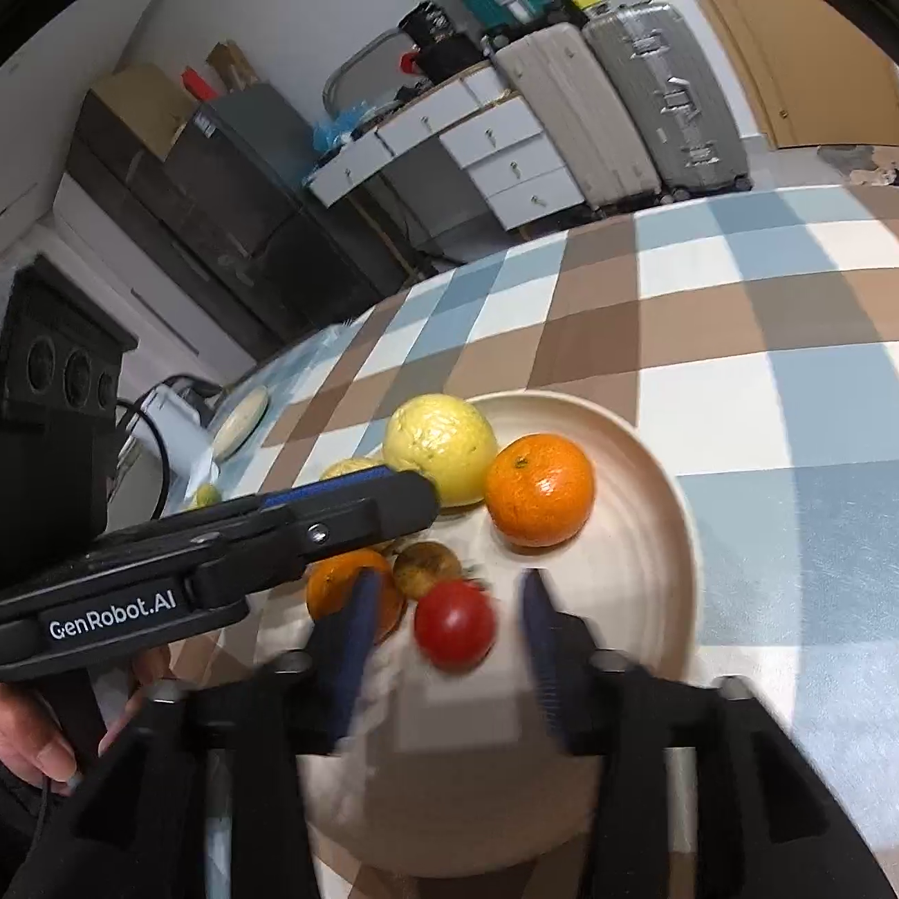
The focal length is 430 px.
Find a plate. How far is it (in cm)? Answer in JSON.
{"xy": [658, 553], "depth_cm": 13.2}
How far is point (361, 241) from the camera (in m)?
1.89
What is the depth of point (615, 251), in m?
0.29
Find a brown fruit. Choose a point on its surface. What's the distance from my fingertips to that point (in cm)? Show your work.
Where the fingertips would meet: at (453, 595), depth ≈ 12.9 cm
Brown fruit: at (425, 569), depth ≈ 17.2 cm
Forward = object depth - fingertip depth = 17.2 - 12.9 = 4.3 cm
Right of the fingertips ≈ -1.1 cm
Down from the fingertips ≈ 0.1 cm
Distance = sqrt(forward^2 + right^2 + down^2) = sqrt(4.3^2 + (-1.1)^2 + 0.1^2) = 4.4 cm
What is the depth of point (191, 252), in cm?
205.8
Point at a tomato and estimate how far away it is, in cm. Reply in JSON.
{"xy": [453, 622], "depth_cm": 13.8}
